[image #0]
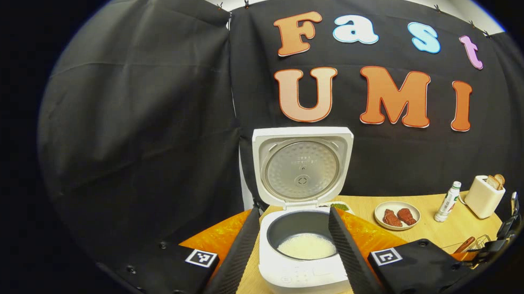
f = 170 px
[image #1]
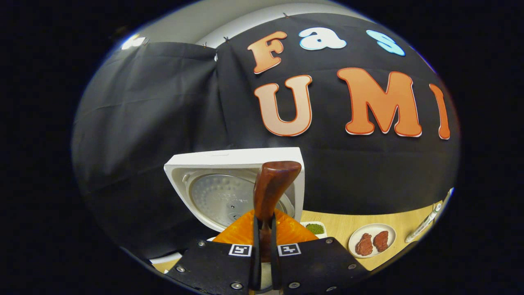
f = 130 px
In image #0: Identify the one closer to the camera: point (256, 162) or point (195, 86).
Point (256, 162) is nearer the lens.
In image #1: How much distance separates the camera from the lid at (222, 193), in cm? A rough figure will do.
Approximately 18 cm.
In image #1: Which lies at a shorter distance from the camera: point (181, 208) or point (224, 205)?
I'd say point (224, 205).
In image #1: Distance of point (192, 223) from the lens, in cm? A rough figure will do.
Close to 59 cm.
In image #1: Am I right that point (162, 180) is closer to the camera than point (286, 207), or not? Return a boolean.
false
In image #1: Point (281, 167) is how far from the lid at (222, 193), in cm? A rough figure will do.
Estimated: 13 cm.
